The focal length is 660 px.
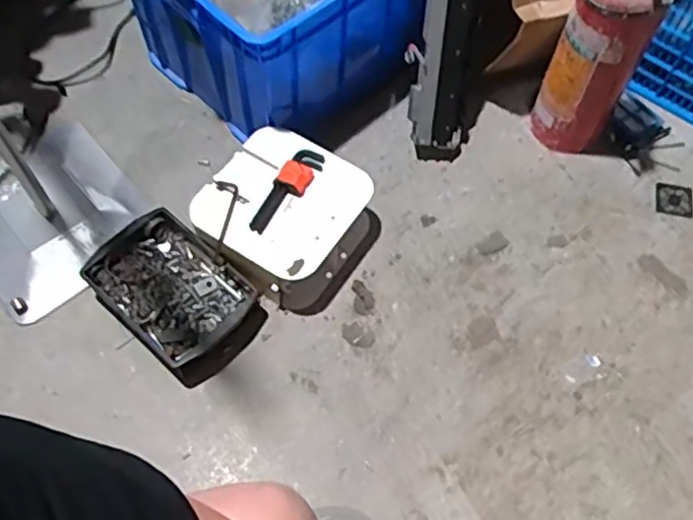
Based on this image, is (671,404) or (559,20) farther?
(559,20)

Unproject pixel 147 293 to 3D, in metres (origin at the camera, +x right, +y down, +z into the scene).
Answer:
(-0.316, 0.054, 1.048)

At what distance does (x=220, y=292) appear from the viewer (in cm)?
107.3

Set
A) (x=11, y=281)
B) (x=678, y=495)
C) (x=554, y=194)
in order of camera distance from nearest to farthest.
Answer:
1. (x=678, y=495)
2. (x=11, y=281)
3. (x=554, y=194)

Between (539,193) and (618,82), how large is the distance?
0.767 ft

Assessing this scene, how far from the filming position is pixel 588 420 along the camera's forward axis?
1.032m

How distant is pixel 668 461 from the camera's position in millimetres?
1000

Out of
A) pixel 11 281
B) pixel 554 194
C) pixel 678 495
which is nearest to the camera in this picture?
pixel 678 495

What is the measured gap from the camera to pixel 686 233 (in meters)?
1.197

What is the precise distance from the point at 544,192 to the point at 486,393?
16.54 inches

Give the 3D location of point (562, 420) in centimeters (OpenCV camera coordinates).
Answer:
(33.7, 24.9, 103.0)

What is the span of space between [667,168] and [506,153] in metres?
0.306

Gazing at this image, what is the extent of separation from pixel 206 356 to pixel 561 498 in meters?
0.571

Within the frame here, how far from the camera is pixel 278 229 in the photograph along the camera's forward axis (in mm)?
1053

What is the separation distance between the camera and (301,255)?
40.83 inches

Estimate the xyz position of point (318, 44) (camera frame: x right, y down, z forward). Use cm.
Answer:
(-4.8, -36.7, 112.8)

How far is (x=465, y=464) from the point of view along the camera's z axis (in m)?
0.991

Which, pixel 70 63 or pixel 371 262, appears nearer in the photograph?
pixel 371 262

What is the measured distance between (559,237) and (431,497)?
1.712ft

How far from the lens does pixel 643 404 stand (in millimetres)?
1043

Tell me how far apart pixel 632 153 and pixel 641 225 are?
14.9 cm

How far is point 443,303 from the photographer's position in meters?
1.132
